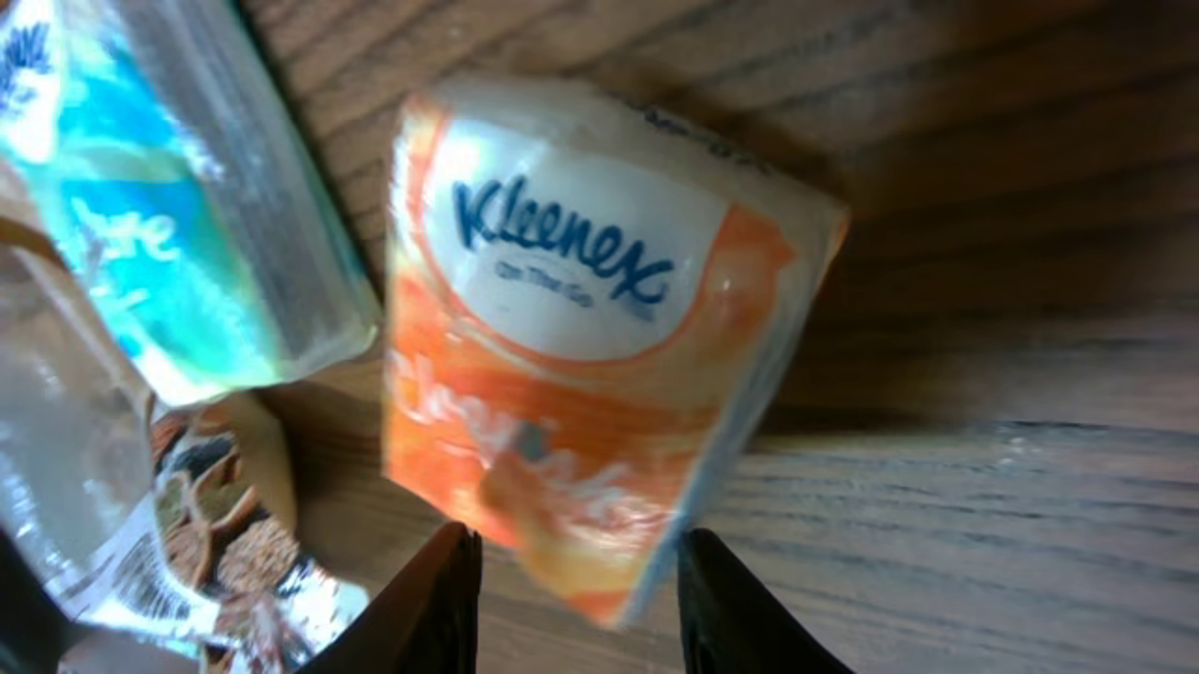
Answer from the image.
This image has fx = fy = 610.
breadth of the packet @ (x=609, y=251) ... 5.2 cm
